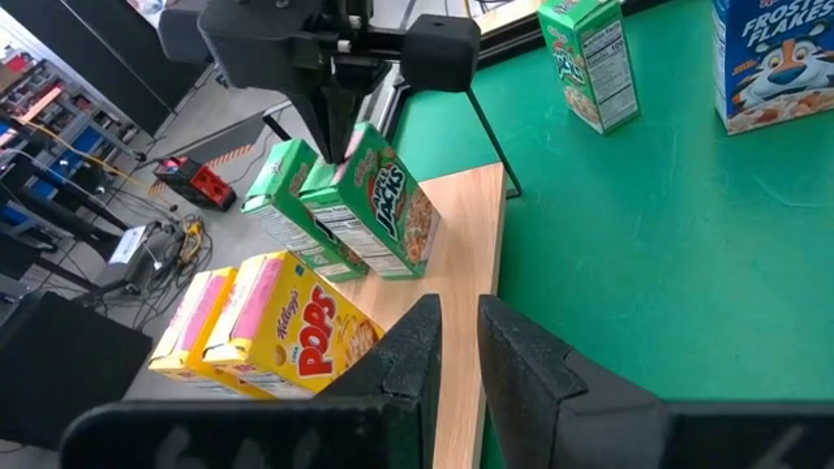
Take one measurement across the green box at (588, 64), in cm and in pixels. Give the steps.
Real size ≈ 6.5 cm
Opposite edges: (558, 70), (628, 57)
Size in pixels = √((628 − 558)² + (70 − 57)²) = 71 px
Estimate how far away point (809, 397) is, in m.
0.24
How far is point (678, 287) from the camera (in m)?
0.30
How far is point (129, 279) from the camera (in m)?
2.71
